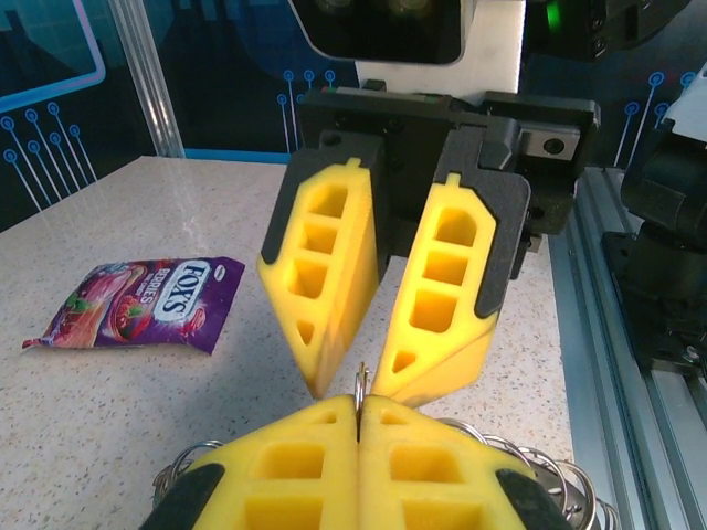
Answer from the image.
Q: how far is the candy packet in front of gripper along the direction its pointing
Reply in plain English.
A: 0.262 meters.
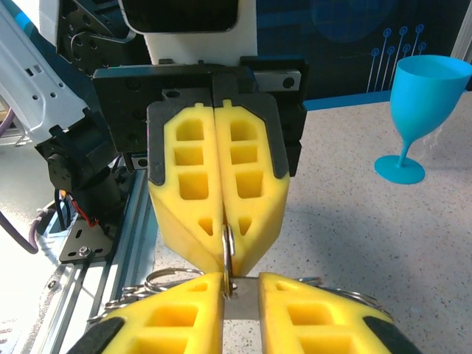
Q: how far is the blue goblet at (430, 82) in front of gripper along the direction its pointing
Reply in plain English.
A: 0.282 meters.
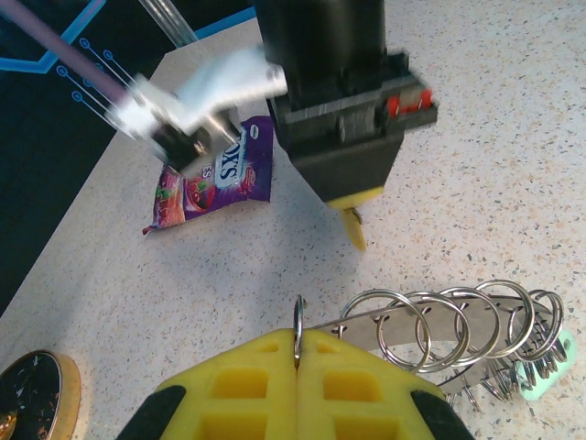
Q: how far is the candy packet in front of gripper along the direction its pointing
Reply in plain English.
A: 0.289 meters.
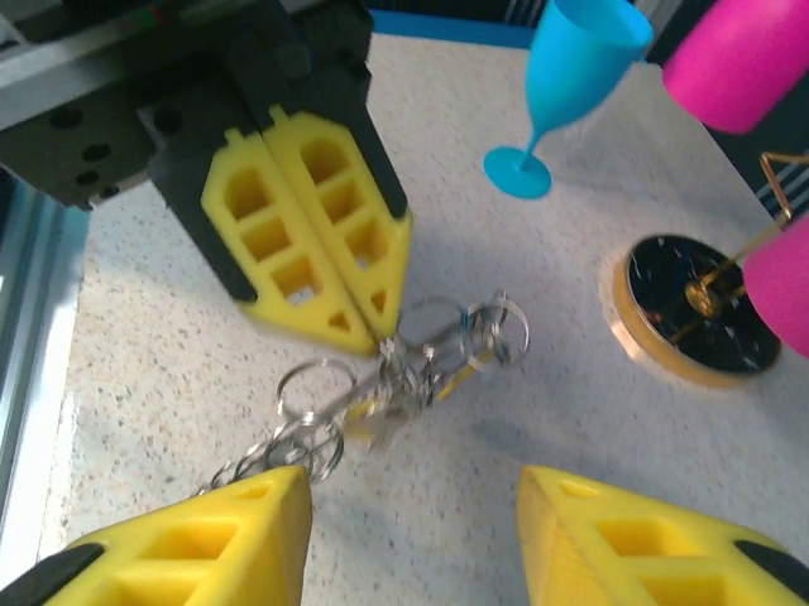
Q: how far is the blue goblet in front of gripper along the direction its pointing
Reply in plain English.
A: 0.335 meters.
